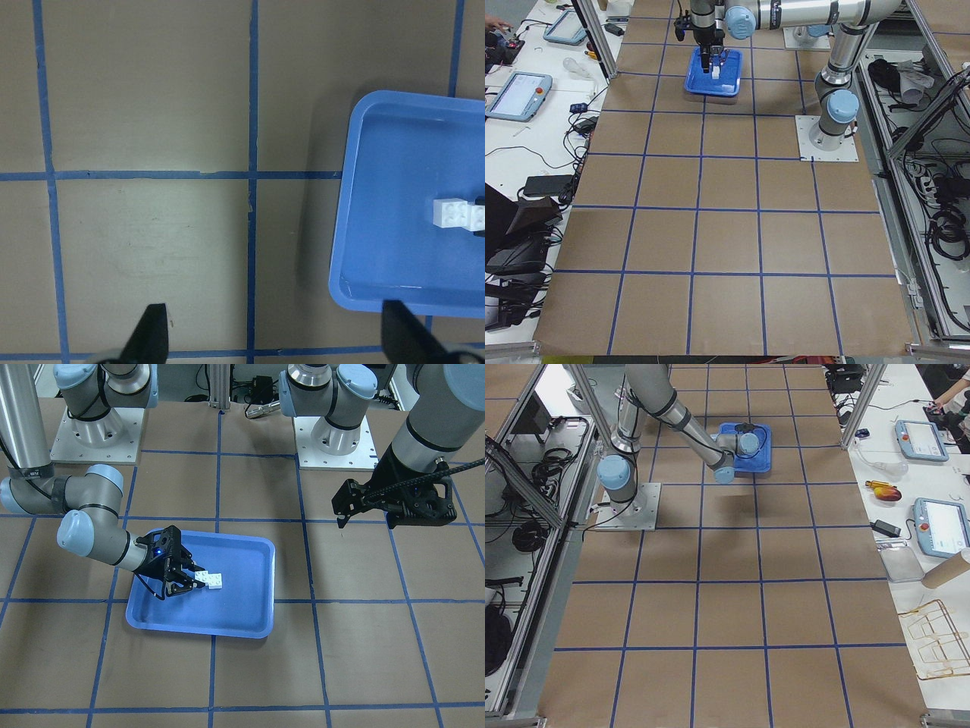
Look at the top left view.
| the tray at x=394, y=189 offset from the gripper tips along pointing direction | 28.4cm. |
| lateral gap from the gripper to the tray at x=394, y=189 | Right: 17.3cm. |
